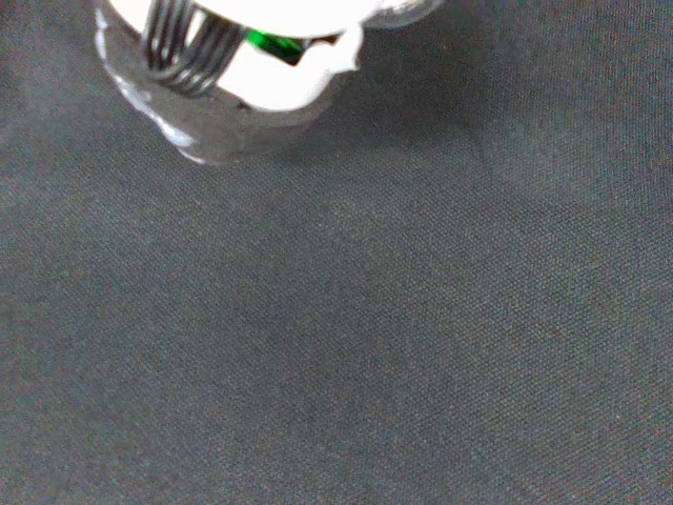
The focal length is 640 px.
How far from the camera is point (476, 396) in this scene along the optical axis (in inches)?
5.17

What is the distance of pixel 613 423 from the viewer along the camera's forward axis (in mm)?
130

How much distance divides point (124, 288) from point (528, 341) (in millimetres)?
85

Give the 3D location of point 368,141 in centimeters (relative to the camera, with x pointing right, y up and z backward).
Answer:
(0.7, 2.6, -14.6)

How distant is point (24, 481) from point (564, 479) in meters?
0.10

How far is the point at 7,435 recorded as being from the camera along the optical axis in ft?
0.42

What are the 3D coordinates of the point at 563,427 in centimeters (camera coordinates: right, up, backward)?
(4.5, -3.5, -13.0)

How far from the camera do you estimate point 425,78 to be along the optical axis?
0.15 m

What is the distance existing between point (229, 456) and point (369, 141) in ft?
0.24

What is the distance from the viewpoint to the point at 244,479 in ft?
0.41

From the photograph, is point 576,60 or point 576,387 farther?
point 576,60

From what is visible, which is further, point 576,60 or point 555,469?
point 576,60

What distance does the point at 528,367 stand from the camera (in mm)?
133

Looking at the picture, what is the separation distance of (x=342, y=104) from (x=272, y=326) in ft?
0.18

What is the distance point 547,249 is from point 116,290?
0.09 meters

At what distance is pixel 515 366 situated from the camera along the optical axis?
0.13 m

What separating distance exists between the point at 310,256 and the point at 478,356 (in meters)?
0.04

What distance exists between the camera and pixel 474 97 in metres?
0.15

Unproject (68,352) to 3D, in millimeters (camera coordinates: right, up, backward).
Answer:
(-55, -20, -133)

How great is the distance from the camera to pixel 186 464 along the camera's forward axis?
0.417 feet
